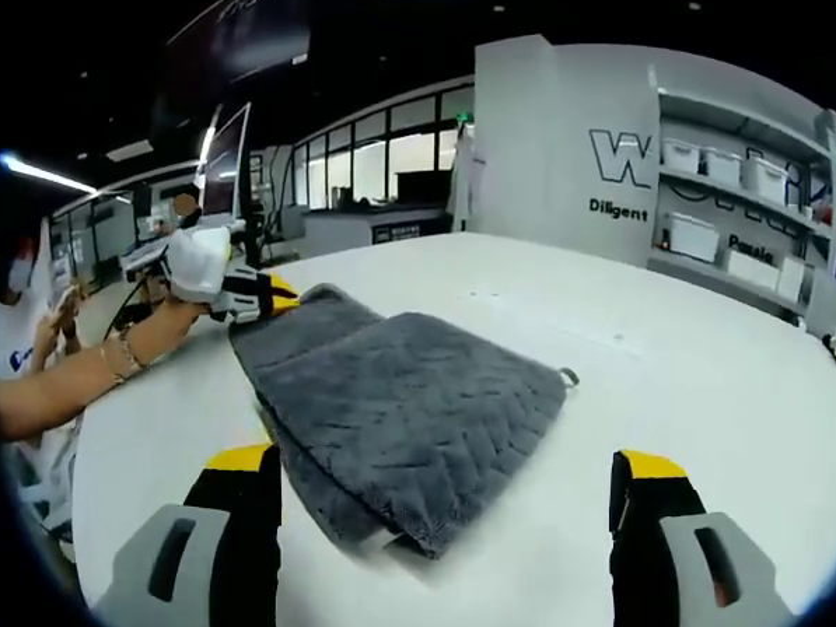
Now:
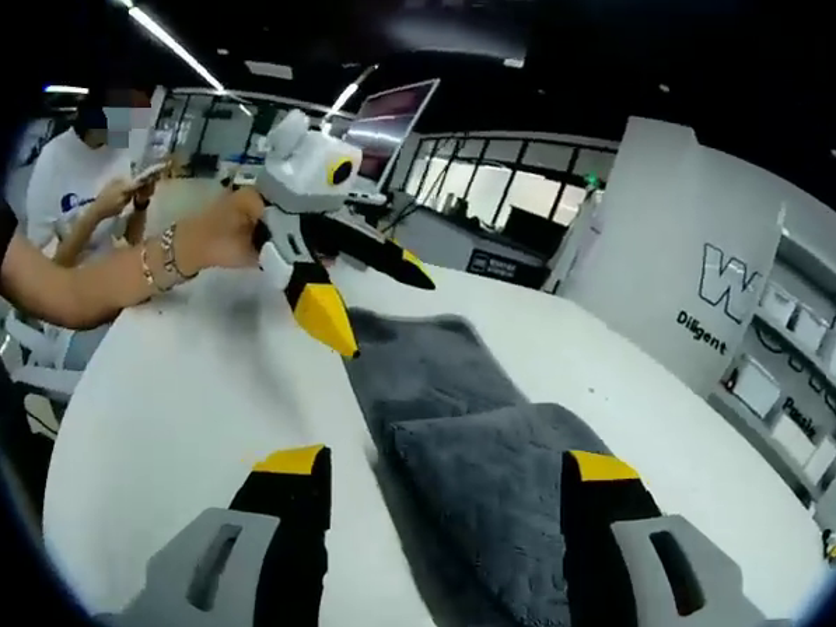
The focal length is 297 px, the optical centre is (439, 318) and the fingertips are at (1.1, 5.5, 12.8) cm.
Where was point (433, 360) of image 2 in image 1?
[302, 326]
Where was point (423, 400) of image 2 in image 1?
[293, 357]
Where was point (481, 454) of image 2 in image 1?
[318, 369]
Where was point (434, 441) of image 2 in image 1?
[280, 374]
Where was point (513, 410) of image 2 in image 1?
[364, 331]
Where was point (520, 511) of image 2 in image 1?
[349, 399]
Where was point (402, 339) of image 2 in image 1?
[277, 322]
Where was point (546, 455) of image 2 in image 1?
[389, 353]
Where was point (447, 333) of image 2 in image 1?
[315, 303]
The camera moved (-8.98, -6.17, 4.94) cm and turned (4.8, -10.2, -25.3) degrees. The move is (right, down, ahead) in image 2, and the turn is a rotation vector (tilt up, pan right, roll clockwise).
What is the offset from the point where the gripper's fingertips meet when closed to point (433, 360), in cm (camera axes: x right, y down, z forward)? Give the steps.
Match in image 1: (302, 326)
Lens distortion: too large to triangulate
Depth ~ 30.6 cm
Right of the camera = (x - centre x) * depth / focal length = (433 - 439) * 30.6 / 297 = -0.6 cm
Down from the camera = (y - centre y) * depth / focal length = (360 - 318) * 30.6 / 297 = 4.3 cm
Offset = (right, down, depth) - fingertips = (-0.6, 4.3, 30.6) - (1.1, 5.5, 12.8) = (-1.7, -1.2, 17.8) cm
Between the fingers? no
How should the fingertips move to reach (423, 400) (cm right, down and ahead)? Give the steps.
Match in image 1: (293, 357)
Lens distortion: too large to triangulate
Depth ~ 24.3 cm
Right of the camera ~ -1.4 cm
Down from the camera ~ 6.9 cm
Offset = (right, down, depth) - fingertips = (-1.4, 6.9, 24.3) - (1.1, 5.5, 12.8) = (-2.5, 1.4, 11.5) cm
Between the fingers? no
